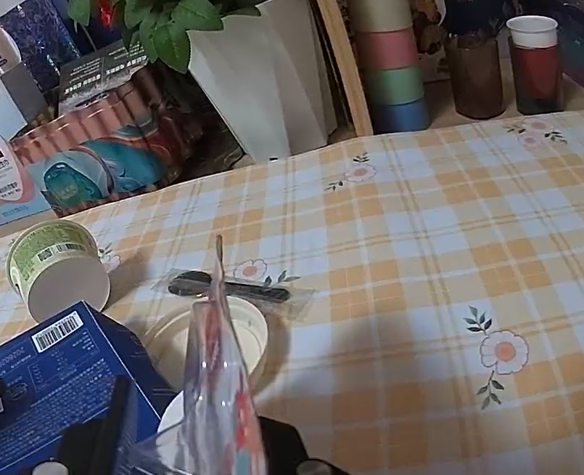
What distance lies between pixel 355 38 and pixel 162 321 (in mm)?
352

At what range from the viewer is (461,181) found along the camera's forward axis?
369 mm

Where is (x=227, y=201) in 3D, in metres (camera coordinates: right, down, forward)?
(-0.063, -0.036, 0.438)

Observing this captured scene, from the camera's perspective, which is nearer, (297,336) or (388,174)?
(297,336)

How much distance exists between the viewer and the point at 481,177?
1.198 ft

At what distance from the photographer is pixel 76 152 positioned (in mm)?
500

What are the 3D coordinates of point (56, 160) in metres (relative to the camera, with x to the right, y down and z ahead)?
(-0.295, -0.105, 0.512)

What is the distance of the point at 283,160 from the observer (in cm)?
48.0

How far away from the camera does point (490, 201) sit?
338mm

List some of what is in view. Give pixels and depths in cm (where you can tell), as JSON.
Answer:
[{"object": "box", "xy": [49, 396], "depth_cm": 22.1}, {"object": "wrapped black spoon", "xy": [231, 290]}, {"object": "tablecloth", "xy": [543, 287], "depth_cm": 25.8}, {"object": "white lid", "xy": [245, 323]}]

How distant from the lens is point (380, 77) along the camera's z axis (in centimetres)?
46.6

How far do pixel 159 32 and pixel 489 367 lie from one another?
35.8 cm

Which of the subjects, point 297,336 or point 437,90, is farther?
point 437,90

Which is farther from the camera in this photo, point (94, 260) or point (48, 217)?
point (48, 217)

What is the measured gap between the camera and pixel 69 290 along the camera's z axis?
314mm

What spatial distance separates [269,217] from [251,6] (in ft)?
0.68

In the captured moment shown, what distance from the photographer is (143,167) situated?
509 mm

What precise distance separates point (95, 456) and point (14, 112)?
24.78 inches
